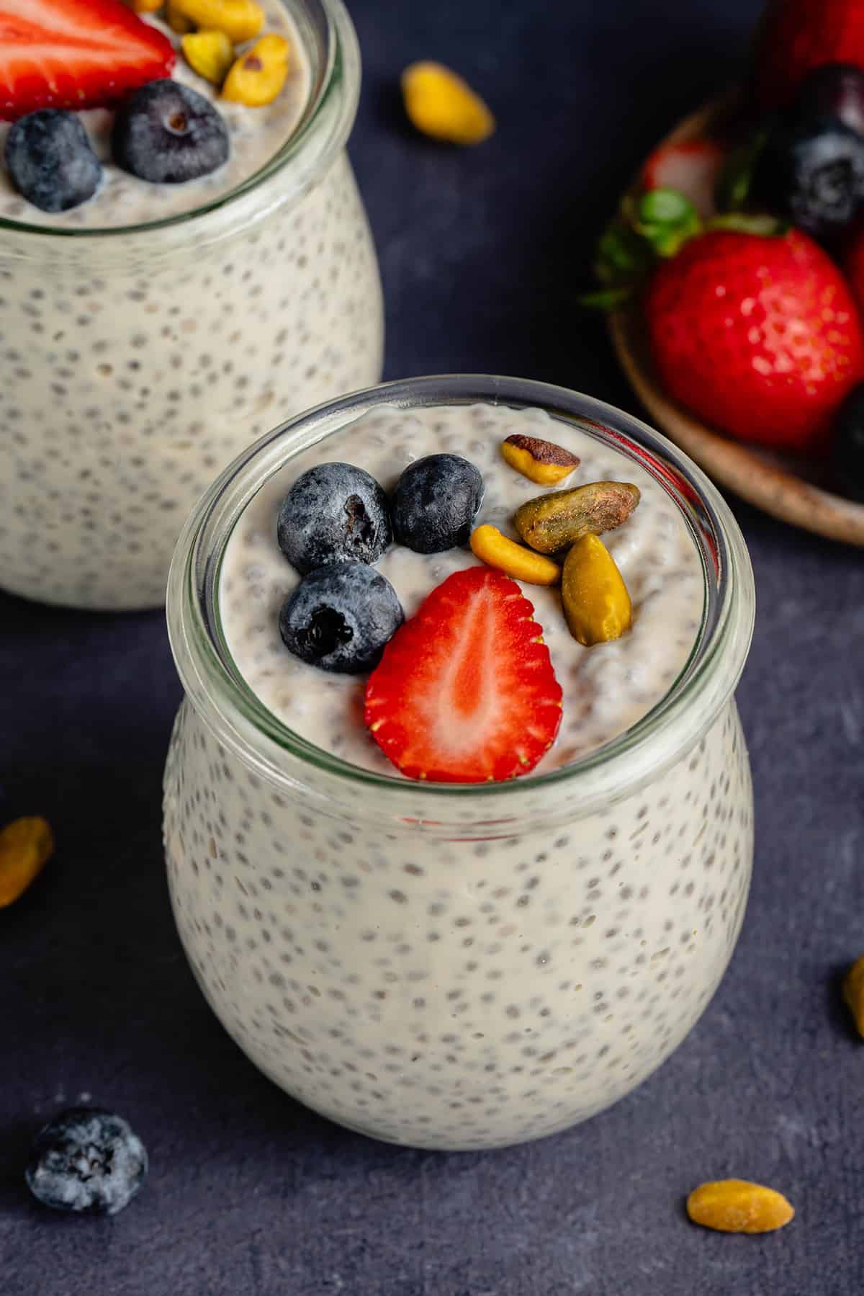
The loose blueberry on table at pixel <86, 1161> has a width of 1.4 centimetres.
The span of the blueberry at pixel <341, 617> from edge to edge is 1.4 centimetres.
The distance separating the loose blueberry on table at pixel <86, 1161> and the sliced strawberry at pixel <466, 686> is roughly 9.4 centimetres.
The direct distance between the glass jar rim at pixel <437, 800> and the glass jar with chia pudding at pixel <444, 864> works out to 1.2 centimetres.
